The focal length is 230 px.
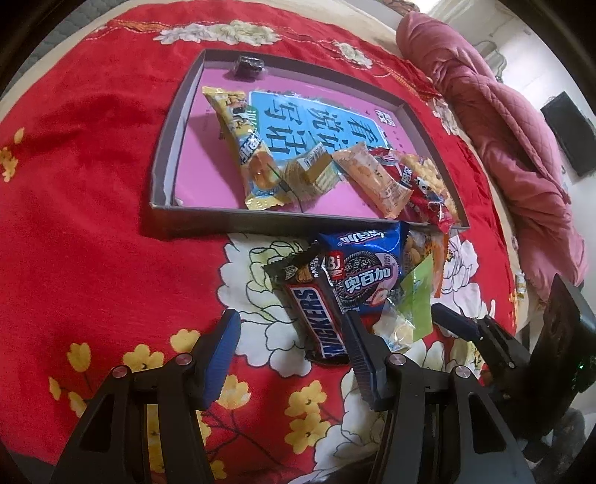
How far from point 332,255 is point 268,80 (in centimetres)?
22.8

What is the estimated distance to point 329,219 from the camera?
139 millimetres

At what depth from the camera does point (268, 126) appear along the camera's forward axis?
18.8 centimetres

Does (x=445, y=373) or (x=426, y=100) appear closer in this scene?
(x=445, y=373)

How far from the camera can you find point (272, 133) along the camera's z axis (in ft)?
0.613

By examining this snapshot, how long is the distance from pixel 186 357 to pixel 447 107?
0.647m

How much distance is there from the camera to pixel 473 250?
241 mm

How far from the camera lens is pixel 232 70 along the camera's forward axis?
0.190 meters

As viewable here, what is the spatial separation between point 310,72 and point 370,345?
1.001 feet

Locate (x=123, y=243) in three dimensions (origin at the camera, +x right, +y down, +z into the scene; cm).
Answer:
(-10.3, -0.7, 11.2)

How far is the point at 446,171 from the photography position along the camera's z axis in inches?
9.18

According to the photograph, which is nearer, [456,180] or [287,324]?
[287,324]

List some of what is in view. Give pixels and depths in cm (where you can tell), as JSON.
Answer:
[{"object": "green milk-candy pack", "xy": [419, 302], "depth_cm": 15.2}, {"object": "shallow grey box", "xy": [164, 179], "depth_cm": 12.5}, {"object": "blue cookie pack", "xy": [363, 268], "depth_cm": 14.7}, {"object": "pink quilt", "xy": [503, 112]}, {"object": "red floral bedspread", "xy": [93, 186]}, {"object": "dark candy", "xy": [248, 65], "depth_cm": 18.5}]

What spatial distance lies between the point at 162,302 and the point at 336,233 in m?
0.117

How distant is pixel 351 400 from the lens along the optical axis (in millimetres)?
131

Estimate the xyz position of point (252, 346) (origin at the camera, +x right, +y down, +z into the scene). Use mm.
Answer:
(-24, 54, 128)

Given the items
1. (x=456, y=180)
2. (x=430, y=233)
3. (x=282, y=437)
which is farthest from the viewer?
(x=456, y=180)

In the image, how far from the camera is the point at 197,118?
0.165 meters
